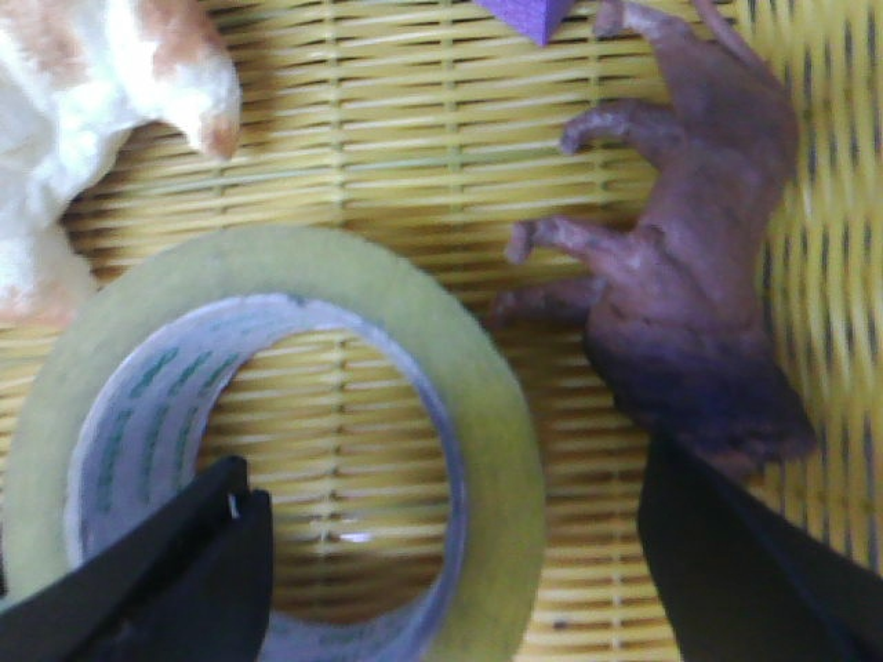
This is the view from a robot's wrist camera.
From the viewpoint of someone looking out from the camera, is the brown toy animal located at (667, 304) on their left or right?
Right
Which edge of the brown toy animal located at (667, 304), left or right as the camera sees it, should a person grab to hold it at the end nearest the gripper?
Left
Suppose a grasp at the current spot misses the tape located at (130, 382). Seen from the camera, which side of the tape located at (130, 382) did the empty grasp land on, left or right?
Right
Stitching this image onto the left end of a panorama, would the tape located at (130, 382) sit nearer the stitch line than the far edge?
No
